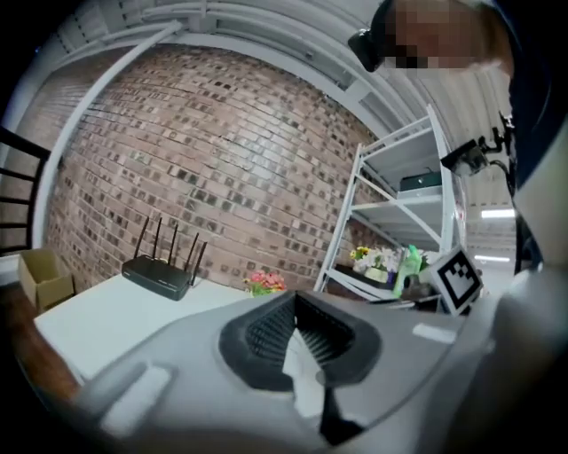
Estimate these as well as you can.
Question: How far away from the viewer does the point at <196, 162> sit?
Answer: 0.567 m

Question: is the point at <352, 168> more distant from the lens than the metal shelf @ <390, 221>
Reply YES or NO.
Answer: YES

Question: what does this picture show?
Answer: A fisheye view over a grey gripper of a white table with a black multi-antenna router on it, in front of a brick wall, with white shelving and part of a person on the right.

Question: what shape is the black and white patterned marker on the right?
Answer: Square, tilted

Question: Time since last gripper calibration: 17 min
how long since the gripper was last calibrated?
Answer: The gripper was last calibrated 17 min ago.

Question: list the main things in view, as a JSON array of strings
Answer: ["black router with antennas", "white table", "brick wall", "cardboard box", "flowers", "white shelving unit", "black and white square marker", "person"]

